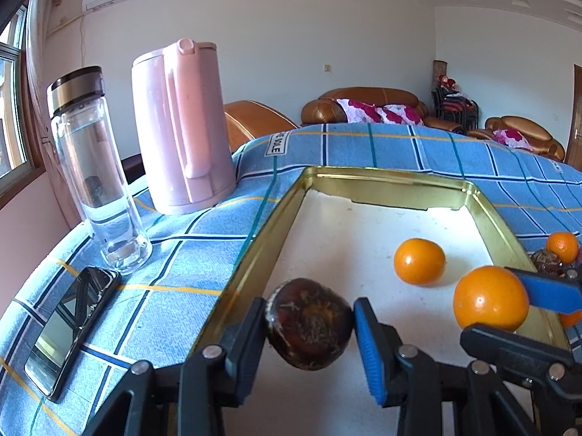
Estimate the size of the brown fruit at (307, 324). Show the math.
Actual span ≈ 4.0 cm
Edge pixels: (268, 298), (344, 350)
Span in the image = √((344 − 268)² + (350 − 298)²) = 92 px
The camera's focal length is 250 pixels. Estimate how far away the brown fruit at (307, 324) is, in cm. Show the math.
Depth = focal length × actual span / span in the image = 250 × 4.0 / 92 = 10.9 cm
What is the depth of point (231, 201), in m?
0.32
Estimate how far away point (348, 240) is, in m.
0.23
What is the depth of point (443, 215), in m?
0.26
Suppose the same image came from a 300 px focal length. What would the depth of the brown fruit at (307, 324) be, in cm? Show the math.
Depth = focal length × actual span / span in the image = 300 × 4.0 / 92 = 13.0 cm
